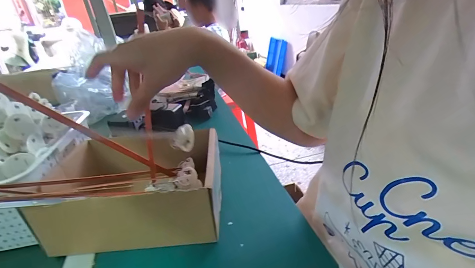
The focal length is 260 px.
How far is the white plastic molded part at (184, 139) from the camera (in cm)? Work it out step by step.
Edge pixels: (185, 123), (185, 152)
Physical size ≈ 4.1 cm
Apparent size = 152 − 123 = 29 px
Depth = focal length × physical size / apparent size = 260 × 4.1 / 29 = 36.8 cm
